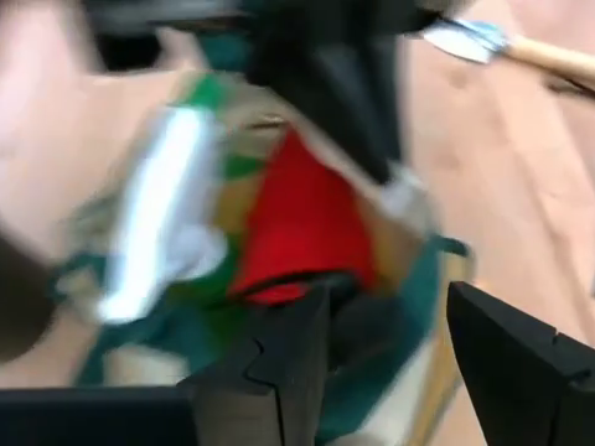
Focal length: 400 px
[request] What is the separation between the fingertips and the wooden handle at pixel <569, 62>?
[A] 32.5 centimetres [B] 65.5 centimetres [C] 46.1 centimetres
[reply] A
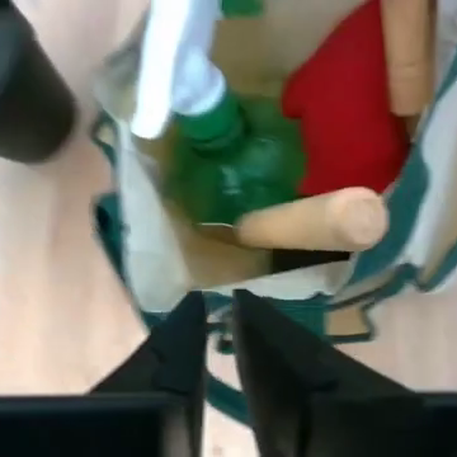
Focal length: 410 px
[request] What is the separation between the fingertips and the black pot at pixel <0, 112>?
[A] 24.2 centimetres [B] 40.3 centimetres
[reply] A
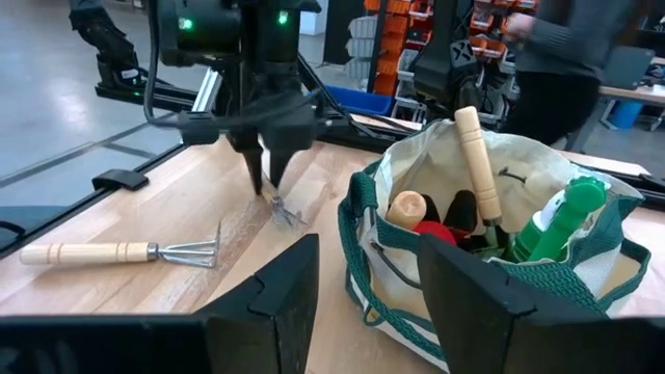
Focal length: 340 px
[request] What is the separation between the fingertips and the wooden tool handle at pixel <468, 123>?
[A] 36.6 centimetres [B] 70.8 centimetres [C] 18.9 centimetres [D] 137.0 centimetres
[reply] C
